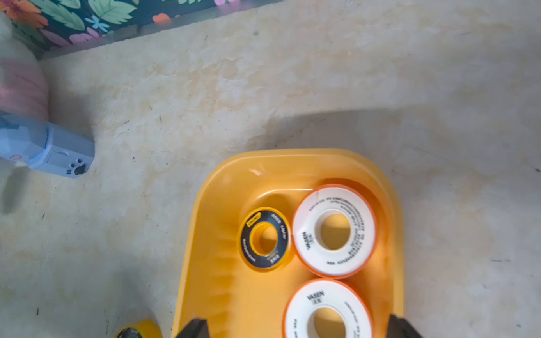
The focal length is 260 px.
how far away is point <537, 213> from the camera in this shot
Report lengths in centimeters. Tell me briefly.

The estimated depth of point <537, 213> from the camera is 18.0 cm.

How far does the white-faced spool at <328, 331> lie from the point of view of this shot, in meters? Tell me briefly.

The distance between the lens and the white-faced spool at <328, 331> is 0.208 m.

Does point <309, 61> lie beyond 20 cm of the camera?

yes

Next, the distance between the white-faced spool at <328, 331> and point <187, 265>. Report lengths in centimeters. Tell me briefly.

The distance separating the white-faced spool at <328, 331> and point <187, 265> is roughly 12.7 cm.

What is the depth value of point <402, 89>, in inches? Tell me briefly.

Point <402, 89> appears at a camera distance of 9.7 in.

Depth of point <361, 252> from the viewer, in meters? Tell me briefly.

The distance between the lens and point <361, 252> is 0.196 m.

